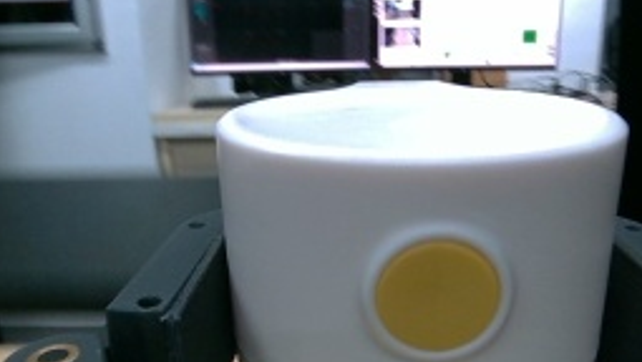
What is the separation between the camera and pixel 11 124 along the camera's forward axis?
1.487 meters

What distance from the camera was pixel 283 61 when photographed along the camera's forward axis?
1.728 m

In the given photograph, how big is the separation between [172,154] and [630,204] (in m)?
1.152

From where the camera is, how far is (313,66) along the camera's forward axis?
1.726 metres

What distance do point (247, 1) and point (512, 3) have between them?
2.600 ft

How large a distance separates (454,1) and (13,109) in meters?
1.255

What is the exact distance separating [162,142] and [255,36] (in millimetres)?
467

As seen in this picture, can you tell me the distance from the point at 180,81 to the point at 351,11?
0.555m

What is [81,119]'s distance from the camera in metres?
1.480

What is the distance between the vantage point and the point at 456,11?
164.0 cm

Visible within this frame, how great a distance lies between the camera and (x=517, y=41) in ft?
5.371

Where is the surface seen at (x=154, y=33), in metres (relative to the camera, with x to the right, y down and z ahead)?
(-0.442, -0.393, 1.519)

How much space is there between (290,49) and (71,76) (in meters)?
0.621

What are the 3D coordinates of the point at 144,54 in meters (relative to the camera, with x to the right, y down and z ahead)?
(-0.450, -0.325, 1.456)

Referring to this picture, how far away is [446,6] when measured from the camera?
1.640 metres

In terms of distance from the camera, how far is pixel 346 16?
1690 millimetres

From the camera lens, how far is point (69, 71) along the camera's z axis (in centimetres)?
146.3

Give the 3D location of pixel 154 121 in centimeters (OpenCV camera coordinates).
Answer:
(-43.1, -15.3, 147.1)
